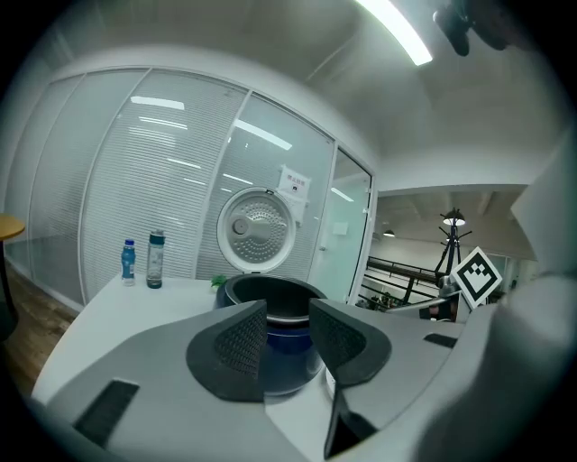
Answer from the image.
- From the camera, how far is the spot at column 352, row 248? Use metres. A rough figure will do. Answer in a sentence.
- I'd say 2.0 m.
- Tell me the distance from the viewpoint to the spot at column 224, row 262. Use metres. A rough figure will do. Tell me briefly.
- 1.0 m or so.
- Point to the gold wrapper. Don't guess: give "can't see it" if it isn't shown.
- can't see it
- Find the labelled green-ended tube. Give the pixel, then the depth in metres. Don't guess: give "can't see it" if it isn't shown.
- can't see it
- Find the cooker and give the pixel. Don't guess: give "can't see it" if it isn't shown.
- column 271, row 293
